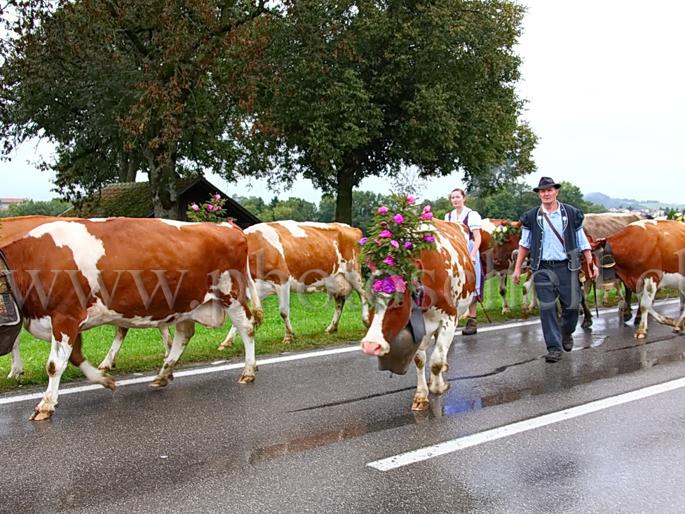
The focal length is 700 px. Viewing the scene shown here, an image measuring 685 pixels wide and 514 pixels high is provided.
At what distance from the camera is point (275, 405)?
263 inches

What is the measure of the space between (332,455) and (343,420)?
940 millimetres

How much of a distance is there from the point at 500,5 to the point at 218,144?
41.2 ft

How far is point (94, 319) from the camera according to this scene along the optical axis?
6979 millimetres

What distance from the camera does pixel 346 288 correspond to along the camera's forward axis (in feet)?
42.5

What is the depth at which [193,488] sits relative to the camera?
460 centimetres

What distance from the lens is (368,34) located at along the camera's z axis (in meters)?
25.1

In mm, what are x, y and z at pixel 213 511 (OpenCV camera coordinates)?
(-771, 1522, 4218)

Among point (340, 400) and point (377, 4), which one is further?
point (377, 4)

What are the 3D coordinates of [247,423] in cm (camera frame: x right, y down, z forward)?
(-82, 144, 611)

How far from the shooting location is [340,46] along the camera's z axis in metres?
23.9

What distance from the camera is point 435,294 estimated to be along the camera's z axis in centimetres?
661

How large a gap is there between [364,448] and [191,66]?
17.2 meters

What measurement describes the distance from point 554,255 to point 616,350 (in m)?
2.00

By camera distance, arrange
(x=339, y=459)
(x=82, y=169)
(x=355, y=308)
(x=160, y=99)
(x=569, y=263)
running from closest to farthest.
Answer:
(x=339, y=459) < (x=569, y=263) < (x=355, y=308) < (x=160, y=99) < (x=82, y=169)

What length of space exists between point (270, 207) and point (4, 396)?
137 ft

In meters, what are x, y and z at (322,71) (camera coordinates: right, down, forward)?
(-0.71, -6.55, 24.79)

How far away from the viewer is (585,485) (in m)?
4.55

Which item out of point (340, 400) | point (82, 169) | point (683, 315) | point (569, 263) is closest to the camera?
point (340, 400)

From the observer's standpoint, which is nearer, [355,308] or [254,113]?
[355,308]

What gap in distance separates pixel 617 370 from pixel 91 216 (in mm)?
25317

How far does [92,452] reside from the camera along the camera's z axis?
5.40 meters

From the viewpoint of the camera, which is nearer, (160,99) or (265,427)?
(265,427)
